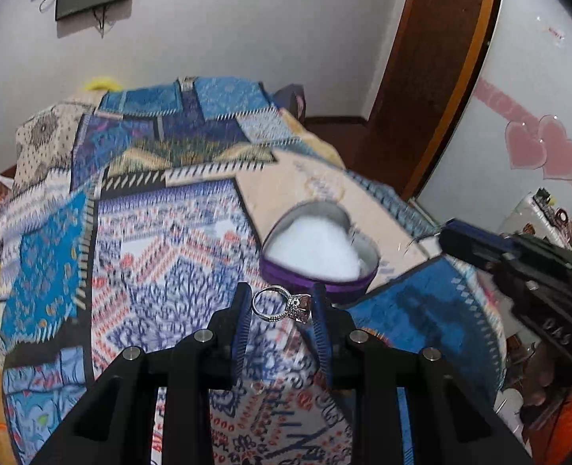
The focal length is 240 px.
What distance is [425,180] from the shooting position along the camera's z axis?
1109 millimetres

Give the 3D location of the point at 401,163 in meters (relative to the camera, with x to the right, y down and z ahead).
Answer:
(0.935, -0.554, 1.763)

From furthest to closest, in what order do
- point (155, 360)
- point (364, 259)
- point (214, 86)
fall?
1. point (214, 86)
2. point (364, 259)
3. point (155, 360)

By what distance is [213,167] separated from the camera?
29.3cm

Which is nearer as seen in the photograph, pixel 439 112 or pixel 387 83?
pixel 439 112

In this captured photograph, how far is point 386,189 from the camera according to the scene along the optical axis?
1.182 ft

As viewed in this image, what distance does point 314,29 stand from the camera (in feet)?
3.87

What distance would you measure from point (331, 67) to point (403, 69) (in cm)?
60.3

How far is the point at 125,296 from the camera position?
0.554 feet

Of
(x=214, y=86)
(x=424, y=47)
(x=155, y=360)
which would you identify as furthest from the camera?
(x=424, y=47)

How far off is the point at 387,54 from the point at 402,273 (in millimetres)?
2124

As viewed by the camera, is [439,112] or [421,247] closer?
[421,247]

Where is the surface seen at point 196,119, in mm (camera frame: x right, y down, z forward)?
(-237, -300, 566)

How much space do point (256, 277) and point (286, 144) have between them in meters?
0.42

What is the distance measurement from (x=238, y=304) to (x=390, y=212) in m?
0.26

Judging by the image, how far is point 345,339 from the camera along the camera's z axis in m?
0.08

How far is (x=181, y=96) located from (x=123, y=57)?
0.74m

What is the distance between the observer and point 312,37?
1.23 metres

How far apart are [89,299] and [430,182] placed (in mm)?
1350

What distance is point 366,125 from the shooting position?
203.3 cm

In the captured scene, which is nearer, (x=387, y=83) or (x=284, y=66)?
(x=284, y=66)

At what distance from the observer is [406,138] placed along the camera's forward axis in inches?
65.90

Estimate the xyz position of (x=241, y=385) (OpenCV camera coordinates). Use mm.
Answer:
(-31, 108, 147)
